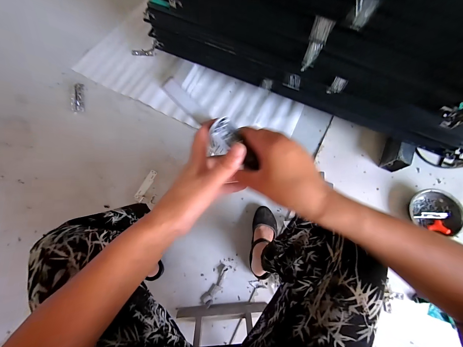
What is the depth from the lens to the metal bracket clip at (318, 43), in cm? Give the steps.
Opposite edges: (322, 16), (303, 71)
Physical span across the line of sight ≈ 17.6 cm
Span in the image = √((322 - 303)² + (71 - 16)²) = 58 px
Focal length ≈ 200 px
Depth = focal length · physical span / span in the image = 200 · 17.6 / 58 = 60.7 cm
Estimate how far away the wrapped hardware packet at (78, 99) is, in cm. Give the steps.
Opposite edges: (77, 83), (78, 112)
Physical span across the line of sight ≈ 13.9 cm
Span in the image = √((78 - 77)² + (112 - 83)²) = 29 px
Depth = focal length · physical span / span in the image = 200 · 13.9 / 29 = 95.9 cm
